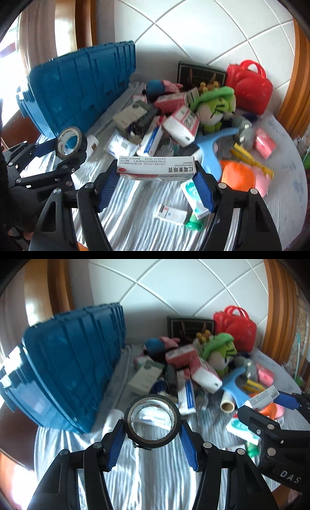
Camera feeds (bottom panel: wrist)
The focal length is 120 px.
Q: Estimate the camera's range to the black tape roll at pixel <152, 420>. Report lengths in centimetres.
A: Maybe 29.7 cm.
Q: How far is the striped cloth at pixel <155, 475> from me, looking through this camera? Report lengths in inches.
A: The striped cloth at pixel <155, 475> sits about 8.3 in away.
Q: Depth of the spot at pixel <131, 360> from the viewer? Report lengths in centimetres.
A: I'd estimate 56.8 cm.
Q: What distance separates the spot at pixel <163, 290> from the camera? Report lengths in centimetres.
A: The depth is 53.3 cm.
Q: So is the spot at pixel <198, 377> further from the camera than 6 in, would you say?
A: yes
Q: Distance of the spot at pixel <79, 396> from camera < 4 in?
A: no
